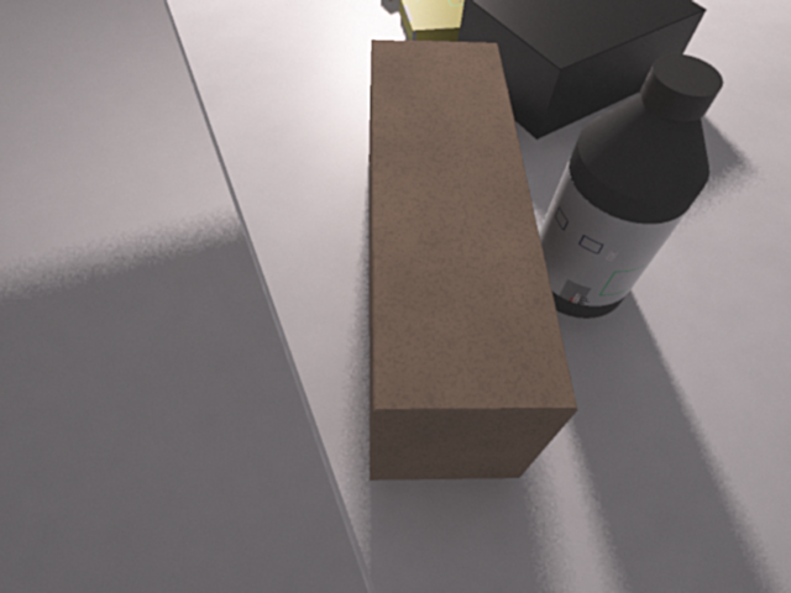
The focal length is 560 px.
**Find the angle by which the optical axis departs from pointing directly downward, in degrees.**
34 degrees.

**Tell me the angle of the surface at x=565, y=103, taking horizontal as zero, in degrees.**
90 degrees.

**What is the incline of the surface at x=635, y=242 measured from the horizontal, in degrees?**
90 degrees.

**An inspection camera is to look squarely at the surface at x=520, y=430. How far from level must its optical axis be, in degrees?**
0 degrees.

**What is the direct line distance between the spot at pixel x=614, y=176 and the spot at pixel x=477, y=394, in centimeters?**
13 centimeters.

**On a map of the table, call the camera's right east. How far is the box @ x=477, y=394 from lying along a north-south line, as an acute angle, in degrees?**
6 degrees.

